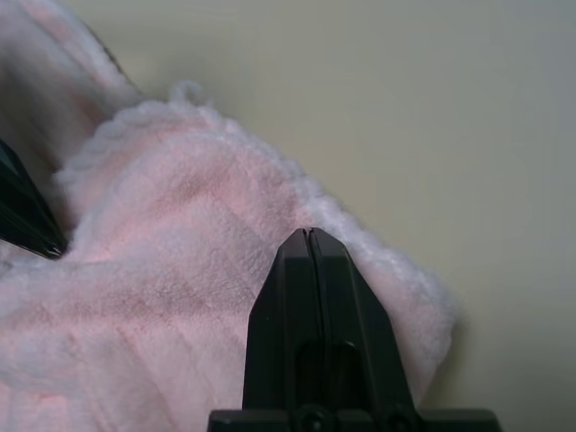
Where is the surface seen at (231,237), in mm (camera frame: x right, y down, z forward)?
(-19, 7, 132)

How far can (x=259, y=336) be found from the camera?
0.279ft

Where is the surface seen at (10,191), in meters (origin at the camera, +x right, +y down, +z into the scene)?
(-0.105, -0.009, 0.141)

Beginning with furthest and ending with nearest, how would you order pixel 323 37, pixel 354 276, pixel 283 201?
pixel 323 37, pixel 283 201, pixel 354 276

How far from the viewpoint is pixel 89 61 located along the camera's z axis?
0.176 m

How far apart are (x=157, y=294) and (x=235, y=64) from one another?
130mm

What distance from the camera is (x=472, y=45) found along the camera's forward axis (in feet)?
0.602

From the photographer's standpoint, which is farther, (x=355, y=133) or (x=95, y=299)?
(x=355, y=133)

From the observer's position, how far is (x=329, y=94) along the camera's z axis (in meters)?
0.183

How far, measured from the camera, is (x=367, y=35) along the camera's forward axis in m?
0.195

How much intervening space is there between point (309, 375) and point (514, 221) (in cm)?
10.9

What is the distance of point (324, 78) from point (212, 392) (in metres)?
0.146

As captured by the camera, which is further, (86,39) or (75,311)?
(86,39)

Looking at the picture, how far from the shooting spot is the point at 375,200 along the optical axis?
15.8 cm

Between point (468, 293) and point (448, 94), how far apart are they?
90 millimetres

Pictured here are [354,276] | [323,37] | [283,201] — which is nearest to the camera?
[354,276]

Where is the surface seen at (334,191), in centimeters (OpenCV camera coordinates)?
(1.9, -1.0, 16.2)

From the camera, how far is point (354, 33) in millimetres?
197

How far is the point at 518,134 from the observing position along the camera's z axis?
163 millimetres

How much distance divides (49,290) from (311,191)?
0.314 feet

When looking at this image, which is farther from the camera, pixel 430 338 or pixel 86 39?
pixel 86 39

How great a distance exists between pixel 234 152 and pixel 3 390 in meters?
0.115

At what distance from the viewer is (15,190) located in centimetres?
14.0
